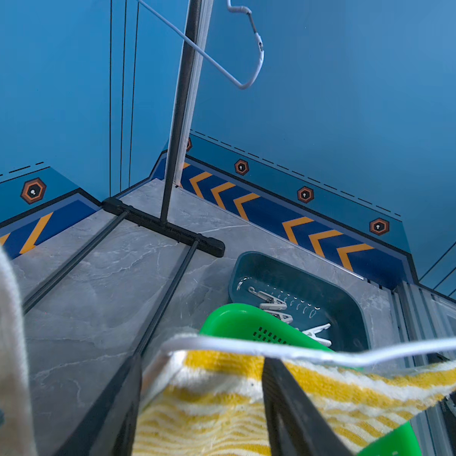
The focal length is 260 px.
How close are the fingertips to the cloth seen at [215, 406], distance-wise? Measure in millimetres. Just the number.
17
